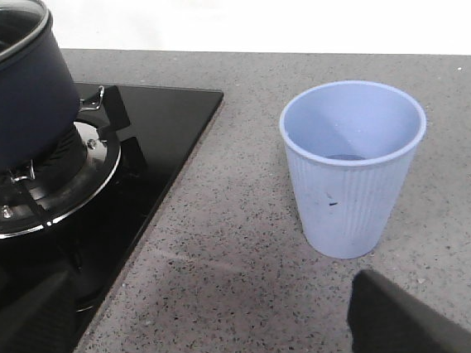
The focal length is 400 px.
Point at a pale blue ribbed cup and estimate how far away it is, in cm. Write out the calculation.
Location: (352, 132)
Endpoints: (305, 235), (370, 82)
Size in pixels = sqrt((370 - 305)^2 + (235 - 82)^2) = 166 px
Actual size: about 11.7 cm
Distance = focal length * actual size / size in pixels = 400 * 11.7 / 166 = 28.2 cm
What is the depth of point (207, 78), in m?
0.519
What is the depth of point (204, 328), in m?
0.282
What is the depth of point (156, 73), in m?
0.549
